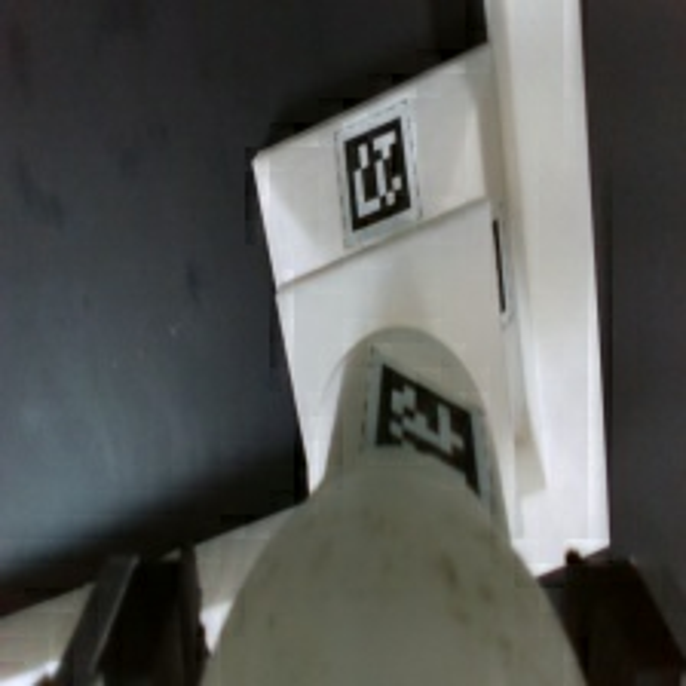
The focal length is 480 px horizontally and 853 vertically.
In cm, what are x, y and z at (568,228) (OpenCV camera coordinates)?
(6.9, -1.9, 15.2)

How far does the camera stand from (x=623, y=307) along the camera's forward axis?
0.188 m

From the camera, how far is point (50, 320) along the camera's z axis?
0.659ft

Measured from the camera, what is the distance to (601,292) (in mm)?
187

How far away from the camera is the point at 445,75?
165 millimetres

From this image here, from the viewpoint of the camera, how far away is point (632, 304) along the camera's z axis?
187 mm

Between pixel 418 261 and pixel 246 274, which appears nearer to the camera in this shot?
pixel 418 261

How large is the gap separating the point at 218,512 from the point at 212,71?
0.106 m

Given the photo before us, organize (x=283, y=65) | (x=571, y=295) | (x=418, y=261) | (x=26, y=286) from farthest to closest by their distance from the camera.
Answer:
(x=26, y=286)
(x=283, y=65)
(x=571, y=295)
(x=418, y=261)

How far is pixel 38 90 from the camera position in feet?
0.599

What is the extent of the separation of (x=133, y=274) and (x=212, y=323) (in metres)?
0.033

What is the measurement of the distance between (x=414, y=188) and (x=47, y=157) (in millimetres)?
141

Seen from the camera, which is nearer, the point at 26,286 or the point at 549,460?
the point at 549,460

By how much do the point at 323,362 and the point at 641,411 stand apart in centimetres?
14.1

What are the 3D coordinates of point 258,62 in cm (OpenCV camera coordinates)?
(-3.3, -5.6, 17.7)

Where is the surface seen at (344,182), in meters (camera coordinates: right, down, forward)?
(-0.001, -0.030, 0.168)

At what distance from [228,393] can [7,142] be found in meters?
0.100

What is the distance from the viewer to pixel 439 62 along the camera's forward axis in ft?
0.569

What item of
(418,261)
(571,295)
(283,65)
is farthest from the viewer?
(283,65)

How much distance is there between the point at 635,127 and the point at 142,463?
0.210 meters

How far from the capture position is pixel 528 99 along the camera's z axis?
145 millimetres

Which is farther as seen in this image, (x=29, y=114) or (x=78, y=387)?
(x=78, y=387)

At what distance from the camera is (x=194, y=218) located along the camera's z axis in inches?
7.46
